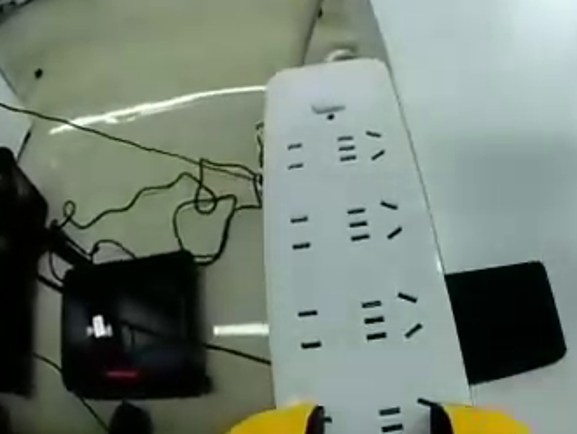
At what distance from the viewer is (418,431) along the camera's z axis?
0.108m

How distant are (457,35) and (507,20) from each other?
0.251 ft

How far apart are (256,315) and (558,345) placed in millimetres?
849

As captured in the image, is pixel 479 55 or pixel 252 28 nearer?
pixel 479 55

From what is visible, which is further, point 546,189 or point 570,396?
point 546,189

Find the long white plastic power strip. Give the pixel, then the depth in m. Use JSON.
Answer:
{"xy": [357, 291], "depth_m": 0.139}

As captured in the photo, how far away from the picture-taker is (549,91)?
0.204 meters

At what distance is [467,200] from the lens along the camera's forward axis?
16.6cm

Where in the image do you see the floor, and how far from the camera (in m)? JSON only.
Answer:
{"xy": [172, 13], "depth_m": 1.736}

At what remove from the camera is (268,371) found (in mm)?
854

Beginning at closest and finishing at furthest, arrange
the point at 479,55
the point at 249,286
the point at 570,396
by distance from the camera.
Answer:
1. the point at 570,396
2. the point at 479,55
3. the point at 249,286

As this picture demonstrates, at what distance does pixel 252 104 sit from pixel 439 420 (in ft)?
4.210

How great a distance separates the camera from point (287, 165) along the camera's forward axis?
6.96 inches

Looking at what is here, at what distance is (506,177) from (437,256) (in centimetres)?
7.3

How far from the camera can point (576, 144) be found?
0.587 feet

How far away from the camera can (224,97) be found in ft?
4.334

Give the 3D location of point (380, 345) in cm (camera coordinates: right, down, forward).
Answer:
(3.3, 4.8, 12.7)

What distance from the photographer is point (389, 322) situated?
130 millimetres

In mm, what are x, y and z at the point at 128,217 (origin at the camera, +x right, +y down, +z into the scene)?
(-522, -3, 1109)
